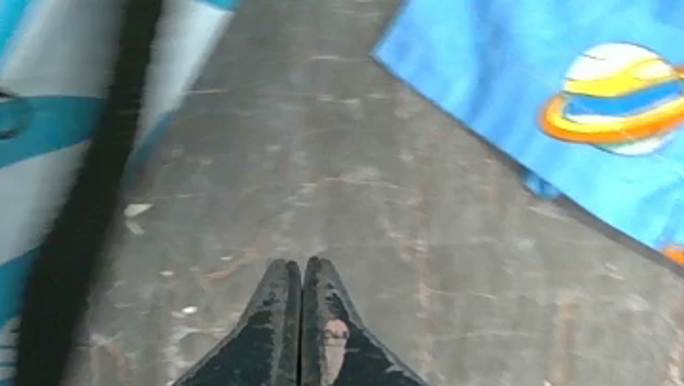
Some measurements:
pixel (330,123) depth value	11.8in
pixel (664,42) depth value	10.9in
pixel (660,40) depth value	10.9in
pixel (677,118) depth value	10.8in
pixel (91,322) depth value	11.9in
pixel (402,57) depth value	11.6in
